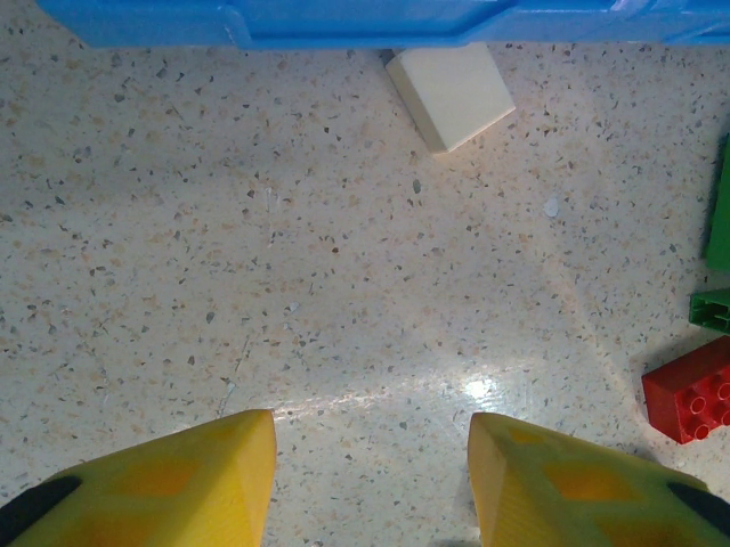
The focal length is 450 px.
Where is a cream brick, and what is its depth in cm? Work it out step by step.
Pixel: (451, 94)
Endpoints: (408, 110), (495, 64)
Size in pixels = √((495 − 408)² + (110 − 64)²) = 98 px
Real size ≈ 3.4 cm
Distance = focal length × real size / size in pixels = 450 × 3.4 / 98 = 15.6 cm
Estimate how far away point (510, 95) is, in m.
0.18
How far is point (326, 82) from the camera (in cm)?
16.1
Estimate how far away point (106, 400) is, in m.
0.17
